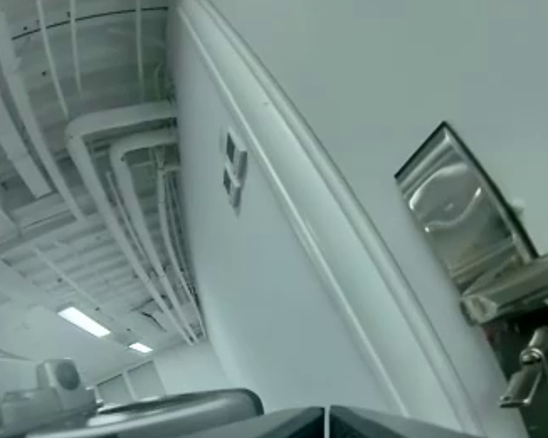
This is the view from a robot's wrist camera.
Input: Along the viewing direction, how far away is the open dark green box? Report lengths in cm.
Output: Not in the image.
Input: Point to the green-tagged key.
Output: Not found.
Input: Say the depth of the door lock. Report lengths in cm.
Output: 9.7
